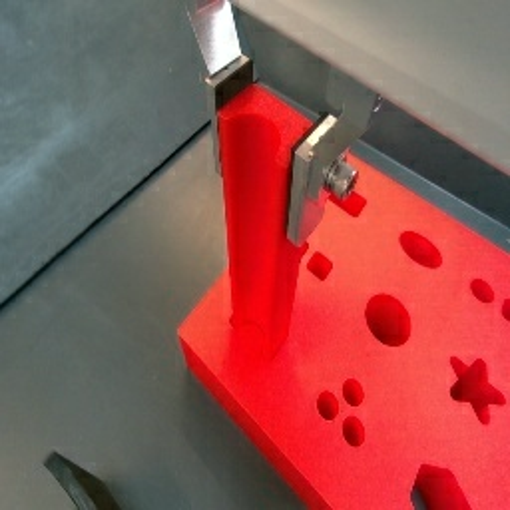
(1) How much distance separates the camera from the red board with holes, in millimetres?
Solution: The range from the camera to the red board with holes is 221 millimetres.
